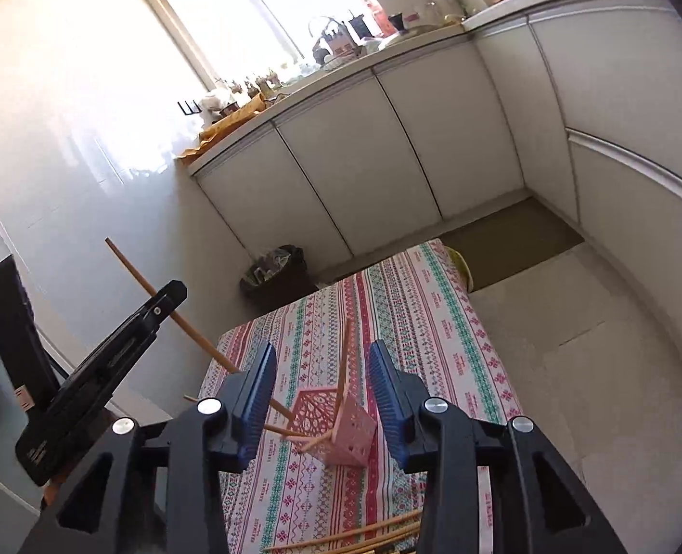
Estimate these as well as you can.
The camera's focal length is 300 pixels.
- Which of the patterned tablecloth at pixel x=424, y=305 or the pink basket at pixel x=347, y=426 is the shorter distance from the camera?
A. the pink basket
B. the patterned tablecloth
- A.
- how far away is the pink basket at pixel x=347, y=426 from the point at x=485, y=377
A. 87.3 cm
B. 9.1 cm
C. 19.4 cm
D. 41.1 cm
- C.
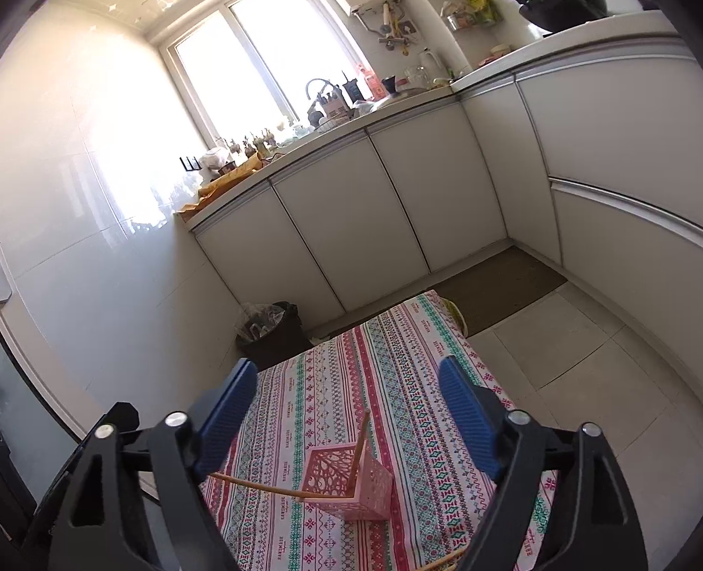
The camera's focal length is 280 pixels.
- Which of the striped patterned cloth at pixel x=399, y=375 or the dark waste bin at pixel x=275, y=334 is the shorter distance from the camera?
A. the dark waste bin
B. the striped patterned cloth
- B.
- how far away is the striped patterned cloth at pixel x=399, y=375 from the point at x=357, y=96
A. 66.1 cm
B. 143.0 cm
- B.
